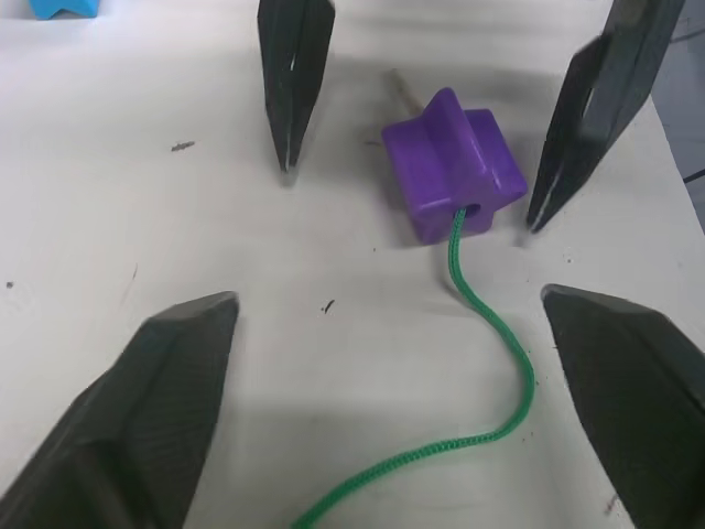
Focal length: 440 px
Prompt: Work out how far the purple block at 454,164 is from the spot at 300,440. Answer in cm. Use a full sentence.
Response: The purple block at 454,164 and the spot at 300,440 sit about 7.8 cm from each other.

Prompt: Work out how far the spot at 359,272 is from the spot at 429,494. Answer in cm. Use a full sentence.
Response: The spot at 359,272 and the spot at 429,494 sit about 5.8 cm from each other.

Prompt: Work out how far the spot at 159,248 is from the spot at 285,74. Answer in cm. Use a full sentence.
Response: The spot at 159,248 and the spot at 285,74 sit about 6.0 cm from each other.

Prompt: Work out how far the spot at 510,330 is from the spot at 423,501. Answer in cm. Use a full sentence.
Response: The spot at 510,330 and the spot at 423,501 sit about 4.8 cm from each other.

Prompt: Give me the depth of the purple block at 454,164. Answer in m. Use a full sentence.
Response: The purple block at 454,164 sits 0.113 m from the camera.

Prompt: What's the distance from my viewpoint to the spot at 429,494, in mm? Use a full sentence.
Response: The spot at 429,494 has a depth from the camera of 97 mm.

